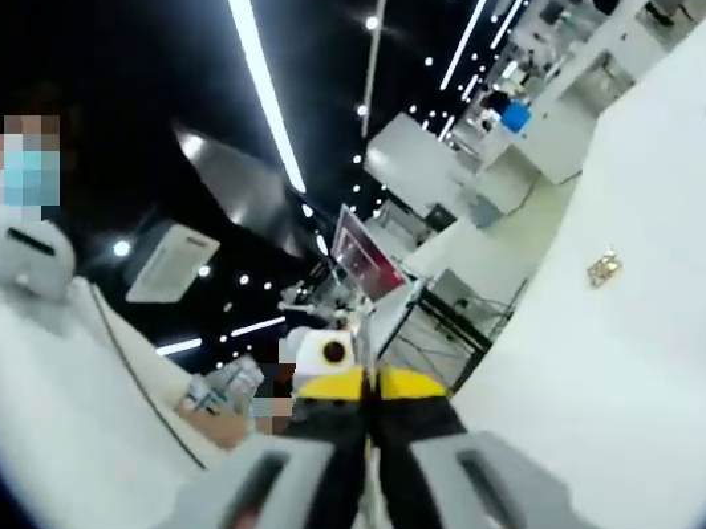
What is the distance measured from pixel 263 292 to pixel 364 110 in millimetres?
3713

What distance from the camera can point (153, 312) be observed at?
3259mm

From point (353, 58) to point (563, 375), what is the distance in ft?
11.787

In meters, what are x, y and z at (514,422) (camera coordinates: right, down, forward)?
(0.214, 0.222, 0.288)

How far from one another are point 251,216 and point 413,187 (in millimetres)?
4072

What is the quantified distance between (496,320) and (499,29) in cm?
595.8

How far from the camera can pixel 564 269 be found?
0.417 metres

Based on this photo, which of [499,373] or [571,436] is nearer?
[571,436]

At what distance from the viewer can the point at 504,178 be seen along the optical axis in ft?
10.362

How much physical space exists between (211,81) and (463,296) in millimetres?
2690

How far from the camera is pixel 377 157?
15.026 ft

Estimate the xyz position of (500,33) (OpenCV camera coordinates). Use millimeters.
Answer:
(3043, -4828, 3674)

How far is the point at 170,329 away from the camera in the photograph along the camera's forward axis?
383.7 centimetres

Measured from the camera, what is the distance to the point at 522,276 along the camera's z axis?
1923 millimetres

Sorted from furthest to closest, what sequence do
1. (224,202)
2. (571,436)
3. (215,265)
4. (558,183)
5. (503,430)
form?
1. (215,265)
2. (558,183)
3. (224,202)
4. (503,430)
5. (571,436)

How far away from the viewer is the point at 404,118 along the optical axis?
439.3cm

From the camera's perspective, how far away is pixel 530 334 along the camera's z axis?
0.402 m

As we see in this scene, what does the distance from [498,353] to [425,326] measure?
1.480 meters

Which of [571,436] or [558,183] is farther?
[558,183]

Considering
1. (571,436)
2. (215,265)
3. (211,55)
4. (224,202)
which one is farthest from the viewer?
(215,265)

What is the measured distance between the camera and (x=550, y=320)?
0.372 meters

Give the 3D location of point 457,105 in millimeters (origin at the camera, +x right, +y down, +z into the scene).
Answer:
(2182, -3371, 4902)

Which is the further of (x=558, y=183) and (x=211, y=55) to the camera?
(x=558, y=183)
